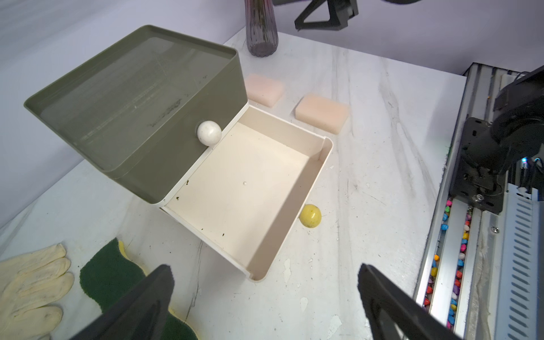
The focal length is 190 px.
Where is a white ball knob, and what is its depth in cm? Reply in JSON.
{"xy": [208, 131], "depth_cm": 22.7}
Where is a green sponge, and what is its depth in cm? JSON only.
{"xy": [110, 275], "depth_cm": 31.0}
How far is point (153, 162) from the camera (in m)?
0.203
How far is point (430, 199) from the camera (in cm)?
34.4
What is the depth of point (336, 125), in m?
0.432
